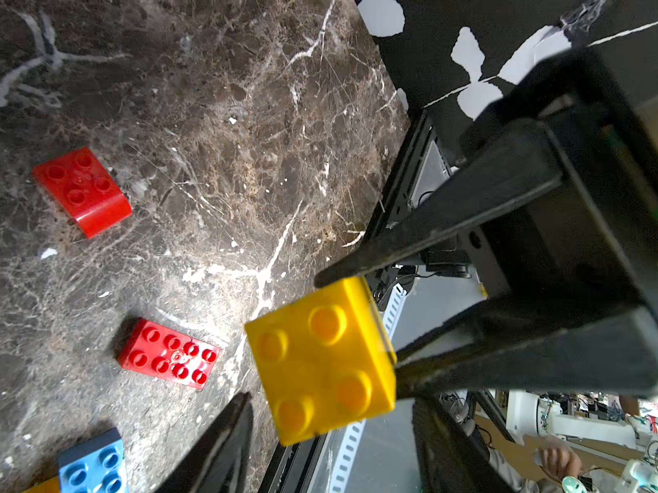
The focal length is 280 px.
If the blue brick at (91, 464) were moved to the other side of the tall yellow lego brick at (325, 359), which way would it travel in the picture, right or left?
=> right
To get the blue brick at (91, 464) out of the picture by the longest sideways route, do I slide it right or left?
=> right
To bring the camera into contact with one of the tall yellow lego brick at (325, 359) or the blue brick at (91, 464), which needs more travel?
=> the blue brick
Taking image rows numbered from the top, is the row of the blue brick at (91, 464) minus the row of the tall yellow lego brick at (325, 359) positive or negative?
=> positive
